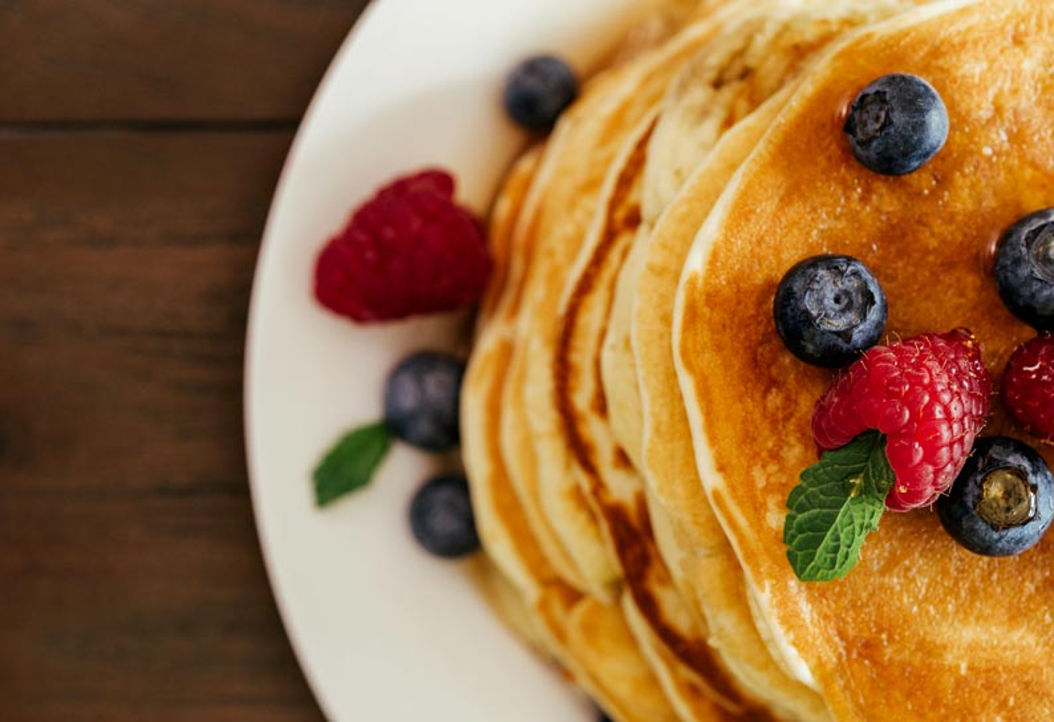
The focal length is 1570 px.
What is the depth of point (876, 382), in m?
0.192
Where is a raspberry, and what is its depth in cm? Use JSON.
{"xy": [912, 410], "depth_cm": 18.9}
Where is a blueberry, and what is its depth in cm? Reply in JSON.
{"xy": [830, 309], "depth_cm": 19.9}
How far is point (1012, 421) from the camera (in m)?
0.208
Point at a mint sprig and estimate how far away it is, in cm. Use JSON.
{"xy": [836, 508], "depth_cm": 19.8}
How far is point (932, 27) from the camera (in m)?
0.213
